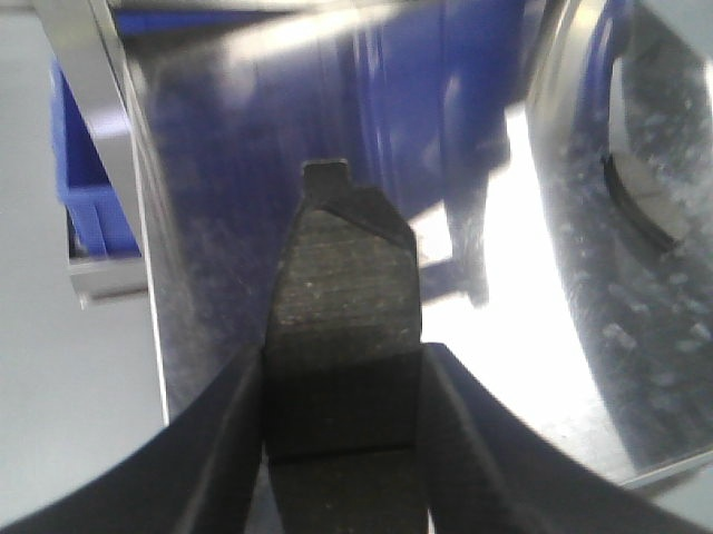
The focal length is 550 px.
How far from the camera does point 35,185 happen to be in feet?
4.736

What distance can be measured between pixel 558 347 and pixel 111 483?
1.185 feet

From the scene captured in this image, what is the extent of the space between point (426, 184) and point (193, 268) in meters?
0.204

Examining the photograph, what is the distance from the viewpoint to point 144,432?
1.086 metres

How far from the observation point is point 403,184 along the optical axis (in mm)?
466

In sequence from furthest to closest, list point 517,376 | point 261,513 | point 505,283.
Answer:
1. point 505,283
2. point 517,376
3. point 261,513

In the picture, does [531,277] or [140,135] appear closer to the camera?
[531,277]

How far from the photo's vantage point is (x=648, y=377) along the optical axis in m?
0.371

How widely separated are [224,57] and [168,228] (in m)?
0.224

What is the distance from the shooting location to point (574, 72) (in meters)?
0.578

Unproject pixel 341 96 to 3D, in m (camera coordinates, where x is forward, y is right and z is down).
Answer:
(0.533, -0.004, -0.144)

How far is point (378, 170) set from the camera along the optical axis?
18.63 inches

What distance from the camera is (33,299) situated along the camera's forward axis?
124.7cm

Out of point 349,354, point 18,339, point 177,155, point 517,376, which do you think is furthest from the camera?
point 18,339

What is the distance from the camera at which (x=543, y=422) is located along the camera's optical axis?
0.348 metres

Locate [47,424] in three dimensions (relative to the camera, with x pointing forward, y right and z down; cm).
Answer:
(108.6, -58.5, 35.4)

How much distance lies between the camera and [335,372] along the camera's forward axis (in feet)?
0.359

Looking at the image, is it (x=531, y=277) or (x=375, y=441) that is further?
(x=531, y=277)

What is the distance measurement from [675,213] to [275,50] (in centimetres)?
40.1

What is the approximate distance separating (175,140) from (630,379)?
400 millimetres

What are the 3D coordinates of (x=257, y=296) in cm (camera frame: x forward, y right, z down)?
(39.0, -6.2, 3.7)
